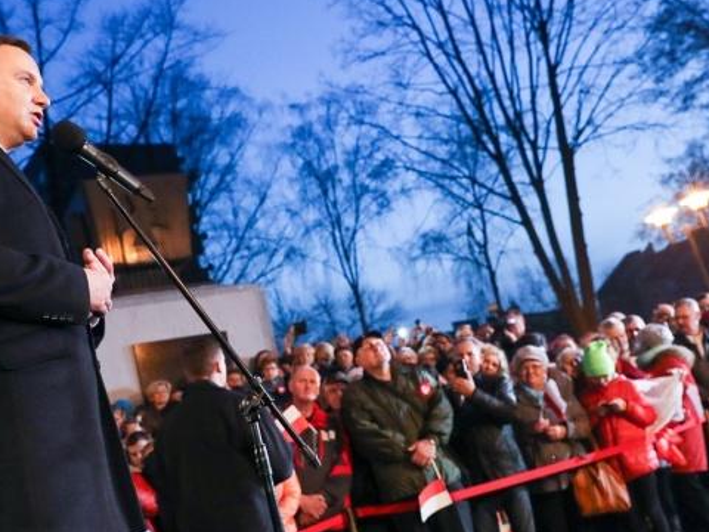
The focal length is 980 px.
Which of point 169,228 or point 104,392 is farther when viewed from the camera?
point 169,228

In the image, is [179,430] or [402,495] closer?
[179,430]

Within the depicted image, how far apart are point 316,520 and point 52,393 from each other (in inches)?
222

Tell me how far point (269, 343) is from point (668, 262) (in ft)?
160

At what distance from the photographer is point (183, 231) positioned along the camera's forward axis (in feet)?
69.8

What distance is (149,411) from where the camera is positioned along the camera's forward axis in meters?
10.9

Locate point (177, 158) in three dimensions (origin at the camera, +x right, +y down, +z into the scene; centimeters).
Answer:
(-517, -313, 2844)

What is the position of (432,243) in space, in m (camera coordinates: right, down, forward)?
(2.73, -0.81, 34.47)

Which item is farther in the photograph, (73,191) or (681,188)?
(681,188)

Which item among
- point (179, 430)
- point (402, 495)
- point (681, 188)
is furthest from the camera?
point (681, 188)

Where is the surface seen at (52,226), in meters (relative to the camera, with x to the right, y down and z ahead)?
(-0.85, -0.11, 2.73)

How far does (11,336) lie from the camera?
95.4 inches

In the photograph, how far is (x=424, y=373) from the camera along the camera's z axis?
27.0 feet

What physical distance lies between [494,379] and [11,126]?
6325mm

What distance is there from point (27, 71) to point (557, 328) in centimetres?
4182

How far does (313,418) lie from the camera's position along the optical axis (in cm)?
819

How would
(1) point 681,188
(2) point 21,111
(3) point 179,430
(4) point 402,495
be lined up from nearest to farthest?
(2) point 21,111, (3) point 179,430, (4) point 402,495, (1) point 681,188

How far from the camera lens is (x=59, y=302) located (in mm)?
2450

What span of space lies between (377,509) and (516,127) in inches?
558

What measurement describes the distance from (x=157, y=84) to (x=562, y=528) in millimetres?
22748

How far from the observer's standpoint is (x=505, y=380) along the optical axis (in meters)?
8.48

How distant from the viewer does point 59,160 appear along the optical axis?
24623 mm

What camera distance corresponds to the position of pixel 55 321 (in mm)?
2474
